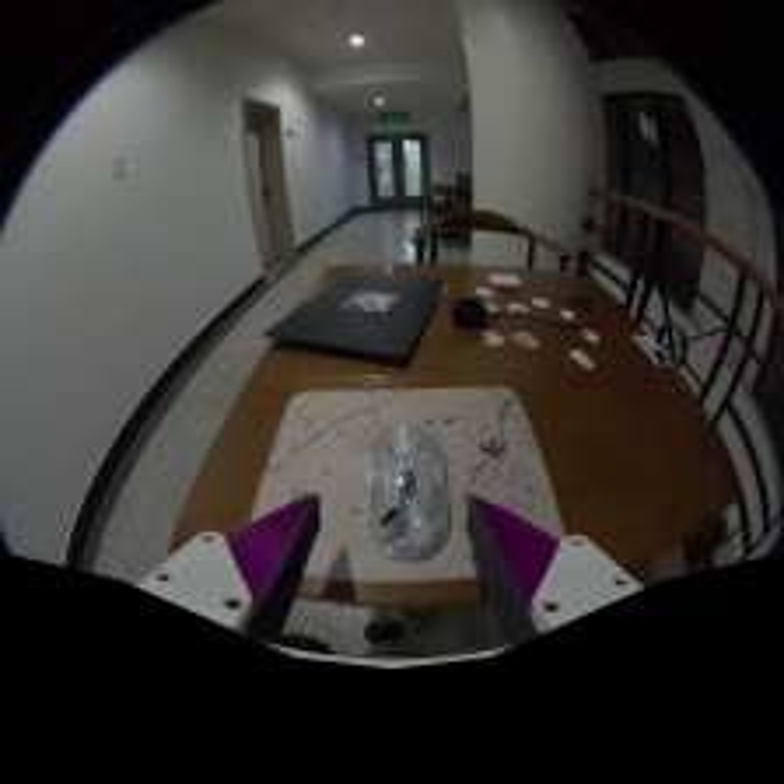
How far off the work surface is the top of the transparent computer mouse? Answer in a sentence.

Its top is 2.3 cm up.

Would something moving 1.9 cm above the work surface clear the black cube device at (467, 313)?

no

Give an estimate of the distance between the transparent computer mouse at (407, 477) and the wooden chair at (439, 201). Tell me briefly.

Looks like 482.6 cm.

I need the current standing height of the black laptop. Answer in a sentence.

I'd say 1.8 cm.

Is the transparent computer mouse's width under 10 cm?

yes

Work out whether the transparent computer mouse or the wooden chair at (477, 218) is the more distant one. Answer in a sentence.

That would be the wooden chair.

